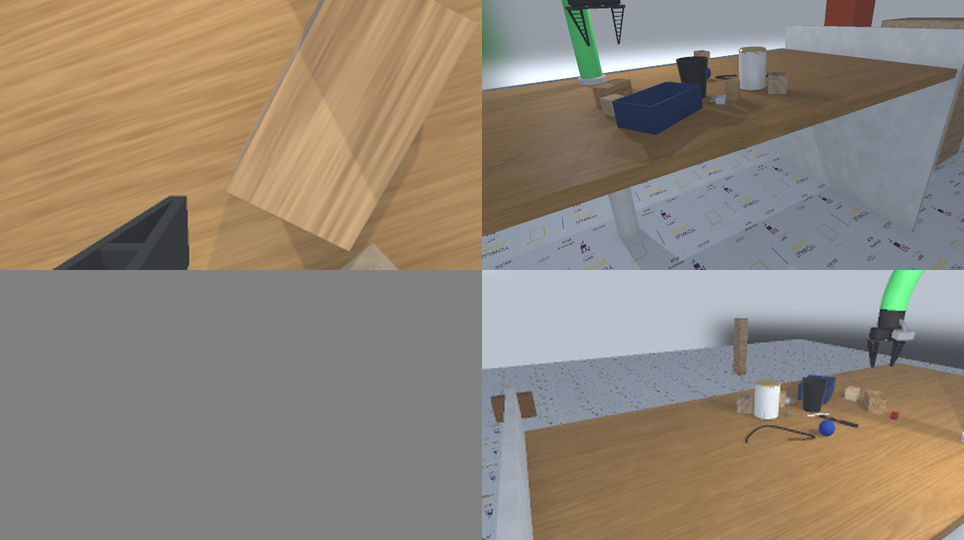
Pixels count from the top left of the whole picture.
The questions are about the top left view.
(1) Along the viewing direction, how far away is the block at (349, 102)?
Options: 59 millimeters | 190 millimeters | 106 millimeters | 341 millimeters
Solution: 190 millimeters
